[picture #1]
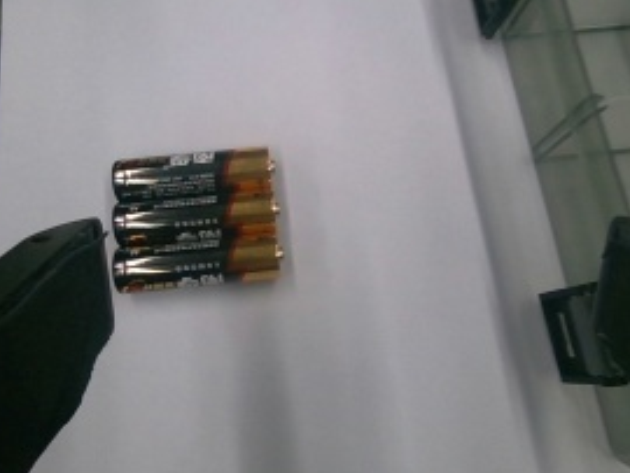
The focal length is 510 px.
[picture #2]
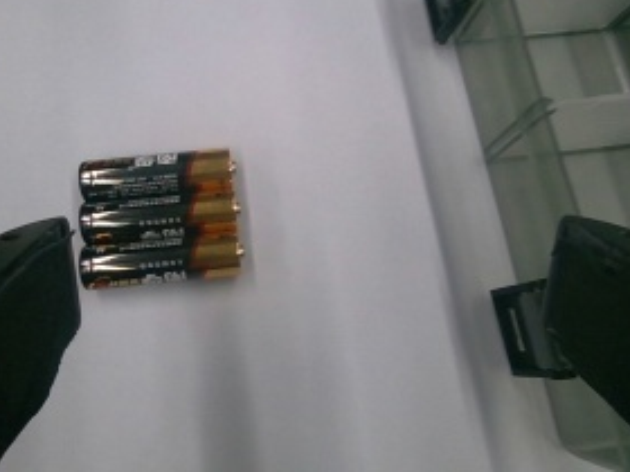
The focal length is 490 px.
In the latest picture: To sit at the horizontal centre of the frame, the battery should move right.
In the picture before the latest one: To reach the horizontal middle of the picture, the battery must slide right.
